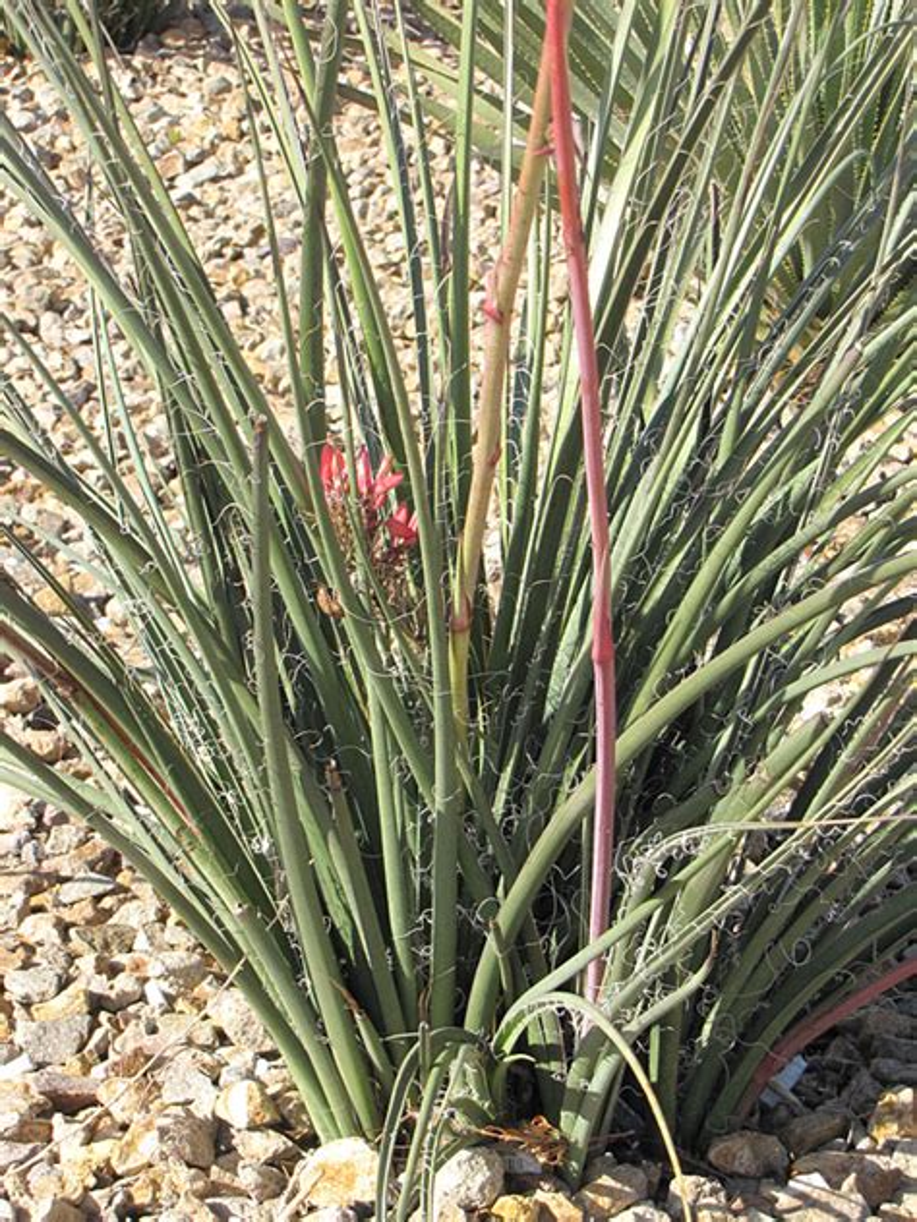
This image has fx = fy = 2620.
When you look at this photo, can you tell me which of the two, the tall flower stalk at x=498, y=383 or the red flower bloom at x=368, y=492, is positioned farther away from the camera that took it? Answer in a sentence.
The red flower bloom, it's more distant.
what's the real distance the small rock at x=165, y=1141 to the tall flower stalk at x=498, y=383
Round it. Tell me briefly.
Around 0.5 metres, point to point.
What's the distance from my viewpoint to the red yucca flower cluster at x=374, y=528? Round it. Answer in a sentence.
That's 1.3 metres.
Is it pixel x=875, y=1023 or pixel x=453, y=1035 that's closer to the camera? Tell me briefly.
Should be pixel x=453, y=1035.
Could you estimate how far the small rock at x=165, y=1141 is from the camera? Round it. Tell me briefly.
Maybe 1.3 metres.
Estimate depth: the white gravel stone at x=469, y=1180. Round it. Tell me briefly.
Around 1.2 metres.
From pixel x=453, y=1035, how far is the red flower bloom at x=368, y=492? Round it. Tell me briefly.
Somewhere around 0.3 metres.
What is the distance between the white gravel stone at x=469, y=1180 and the red yucca flower cluster at x=374, y=528, measured point to point? Round it. Tell me briefly.
About 0.3 metres, straight-line.
